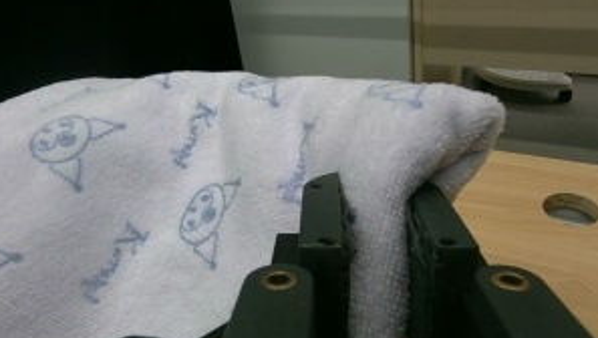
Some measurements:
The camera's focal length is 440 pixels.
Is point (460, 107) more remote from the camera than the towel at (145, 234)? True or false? false
